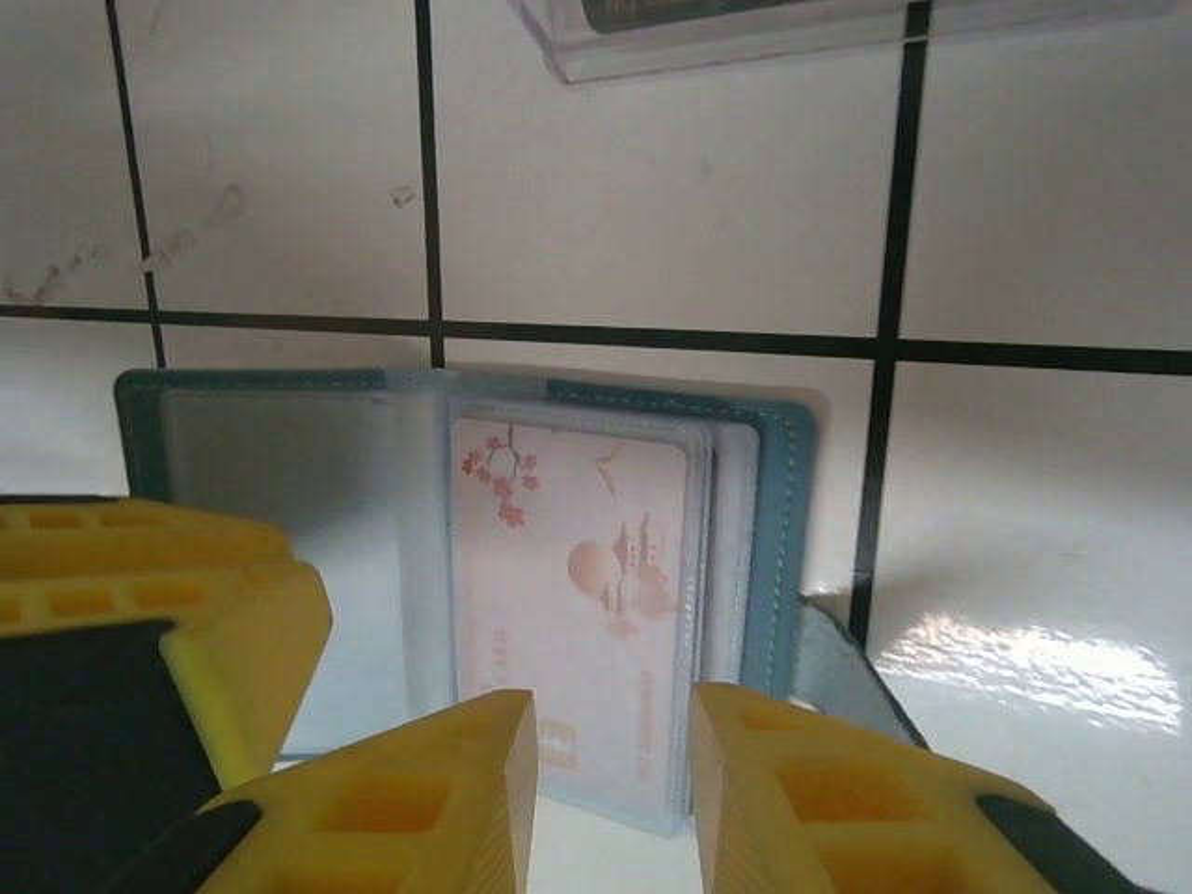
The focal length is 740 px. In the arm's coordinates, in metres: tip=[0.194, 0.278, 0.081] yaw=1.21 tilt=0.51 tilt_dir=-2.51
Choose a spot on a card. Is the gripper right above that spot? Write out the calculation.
Card: at (568, 520)
Spot straight below the gripper: (737, 572)
Offset right in the picture ≈ -0.037 m
Offset up in the picture ≈ 0.007 m
Picture right, in the arm's axes = (cos(yaw), sin(yaw)) = (cos(1.21), sin(1.21)) = (0.353, 0.936)
Picture up, in the arm's axes = (-sin(yaw), cos(yaw)) = (-0.936, 0.353)
Move = offset right · picture right + offset up · picture up = -0.037 · (0.353, 0.936) + 0.007 · (-0.936, 0.353) = (-0.020, -0.032) m
New position = tip + move = (0.194, 0.278) + (-0.020, -0.032) = (0.174, 0.246) m
Length of the move = √((-0.020)² + (-0.032)²) = 0.038 m
Lined up (within 0.02 m)? 0.038 ≥ 0.02, so no
